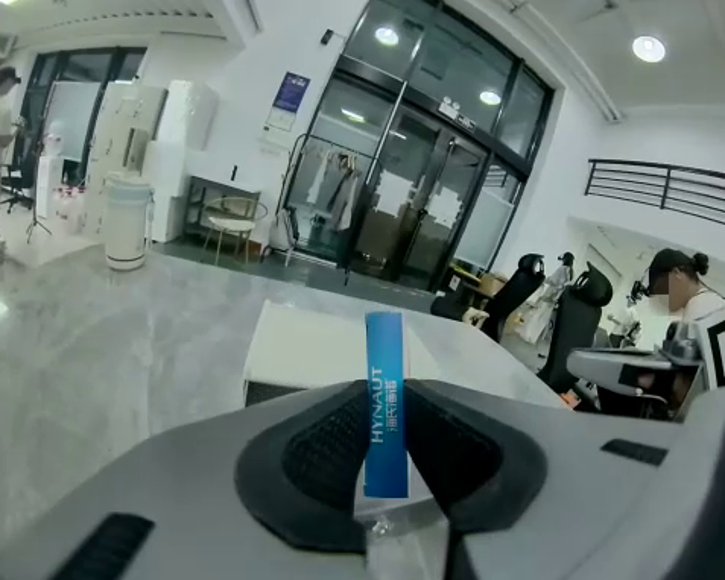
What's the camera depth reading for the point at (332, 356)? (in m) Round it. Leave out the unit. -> 0.3
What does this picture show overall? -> A gripper holds a blue and white packet labelled HYNAUT in a bright white room with glass doors, chairs, a clothes rack and people working in the background.
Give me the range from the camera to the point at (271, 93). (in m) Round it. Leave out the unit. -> 1.9
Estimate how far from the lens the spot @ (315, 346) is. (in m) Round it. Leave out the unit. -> 0.3
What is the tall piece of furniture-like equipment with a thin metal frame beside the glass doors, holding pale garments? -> It is a clothes rack.
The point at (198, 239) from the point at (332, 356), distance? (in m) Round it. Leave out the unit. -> 2.8
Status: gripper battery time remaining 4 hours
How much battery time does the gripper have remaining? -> 4 hours
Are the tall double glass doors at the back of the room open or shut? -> They look shut.
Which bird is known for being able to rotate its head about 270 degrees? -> The owl can turn its head that far.
